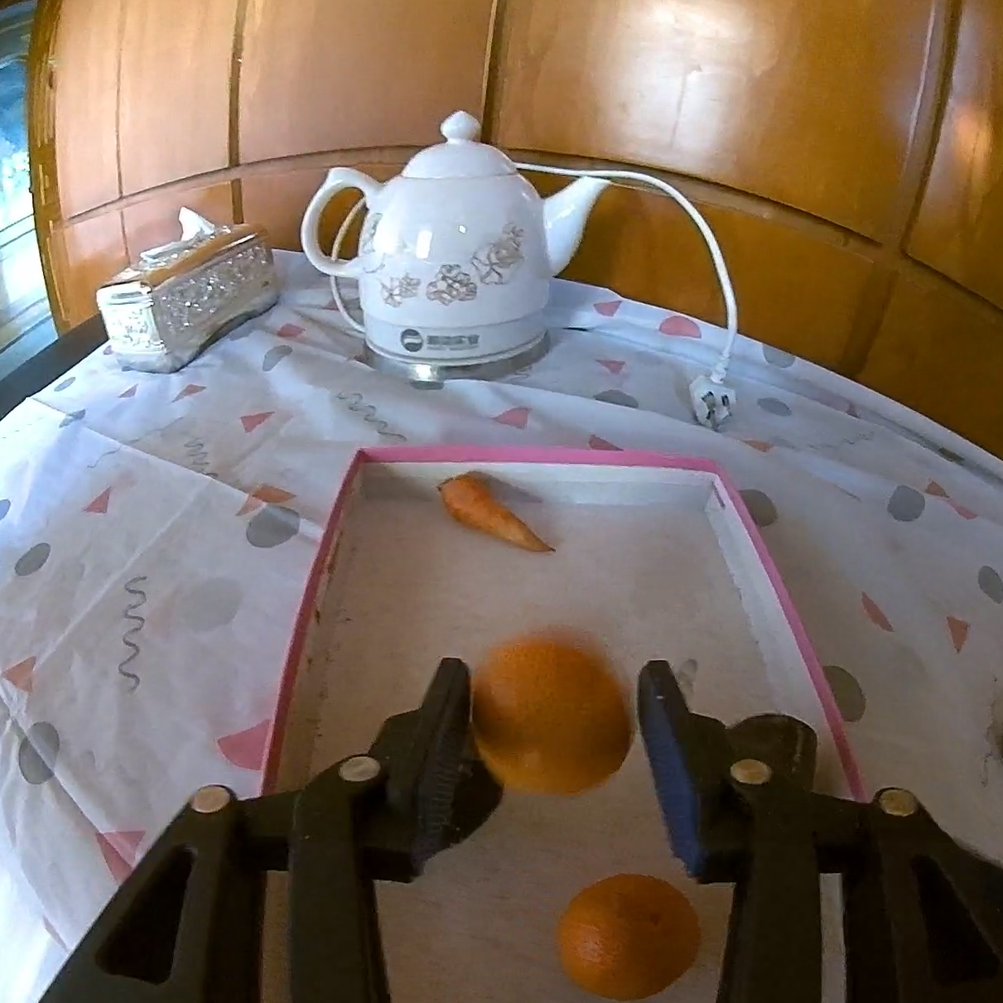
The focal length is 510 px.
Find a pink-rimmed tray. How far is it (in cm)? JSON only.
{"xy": [764, 574], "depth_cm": 20.8}
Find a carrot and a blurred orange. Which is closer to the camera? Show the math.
Carrot: pixel (494, 514), depth ≈ 23.2 cm
Blurred orange: pixel (552, 715), depth ≈ 9.3 cm
Depths: 9.3 < 23.2
Closer: blurred orange
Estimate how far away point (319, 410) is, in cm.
30.2
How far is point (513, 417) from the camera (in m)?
0.305
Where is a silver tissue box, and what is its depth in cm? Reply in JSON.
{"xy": [188, 296], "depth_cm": 33.5}
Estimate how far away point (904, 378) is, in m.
0.388
